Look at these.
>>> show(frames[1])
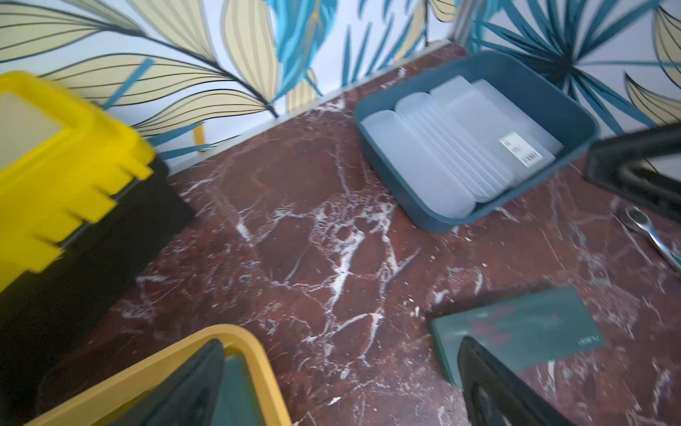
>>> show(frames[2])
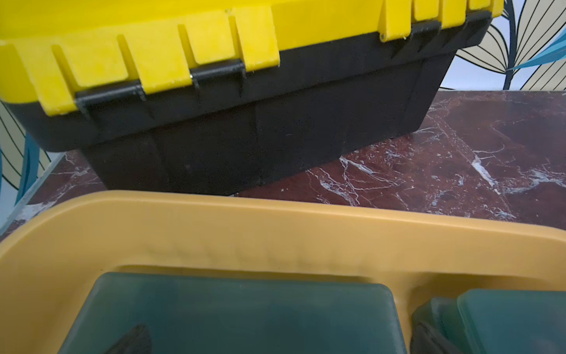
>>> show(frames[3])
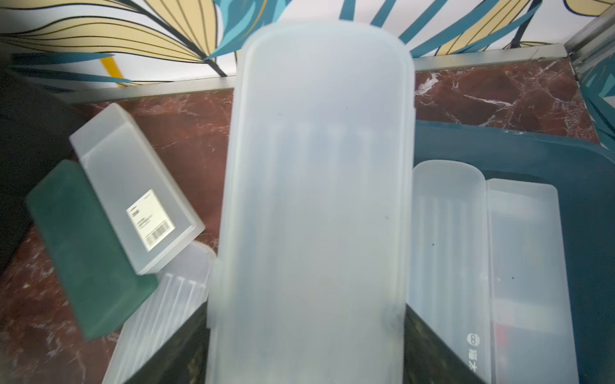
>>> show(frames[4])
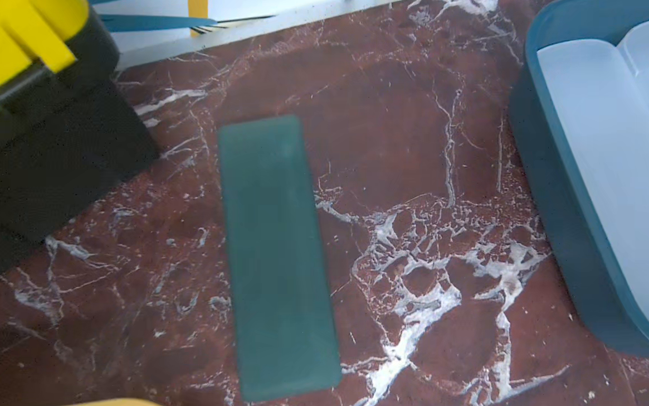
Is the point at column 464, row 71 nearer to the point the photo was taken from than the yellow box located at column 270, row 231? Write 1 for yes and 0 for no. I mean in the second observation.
0
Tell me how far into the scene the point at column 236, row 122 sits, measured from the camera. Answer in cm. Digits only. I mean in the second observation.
19.1
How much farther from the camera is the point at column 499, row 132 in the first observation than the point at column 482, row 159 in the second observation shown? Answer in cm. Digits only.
9.1
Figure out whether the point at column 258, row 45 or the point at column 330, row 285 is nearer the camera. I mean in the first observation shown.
point at column 330, row 285
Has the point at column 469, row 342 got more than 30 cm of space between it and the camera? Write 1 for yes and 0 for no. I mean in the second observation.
0
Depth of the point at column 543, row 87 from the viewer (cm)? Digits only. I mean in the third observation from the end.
44.7
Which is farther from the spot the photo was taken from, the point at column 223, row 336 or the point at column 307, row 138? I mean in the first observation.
point at column 307, row 138
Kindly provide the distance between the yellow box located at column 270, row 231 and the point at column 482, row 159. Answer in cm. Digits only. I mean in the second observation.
27.3
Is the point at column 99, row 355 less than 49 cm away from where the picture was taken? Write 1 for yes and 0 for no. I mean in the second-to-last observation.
1
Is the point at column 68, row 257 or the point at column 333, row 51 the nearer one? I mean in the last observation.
point at column 68, row 257
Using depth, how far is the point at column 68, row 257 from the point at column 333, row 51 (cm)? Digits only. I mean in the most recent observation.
28.1
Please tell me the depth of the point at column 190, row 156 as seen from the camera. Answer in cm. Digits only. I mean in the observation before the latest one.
29.2
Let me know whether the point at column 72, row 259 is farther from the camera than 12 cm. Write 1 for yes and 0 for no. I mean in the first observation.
1
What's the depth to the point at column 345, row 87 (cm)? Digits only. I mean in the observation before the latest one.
10.2
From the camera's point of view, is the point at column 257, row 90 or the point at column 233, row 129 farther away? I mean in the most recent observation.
point at column 257, row 90
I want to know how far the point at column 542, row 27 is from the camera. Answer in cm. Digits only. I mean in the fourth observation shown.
28.1
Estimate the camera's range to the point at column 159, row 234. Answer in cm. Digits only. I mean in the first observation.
33.0
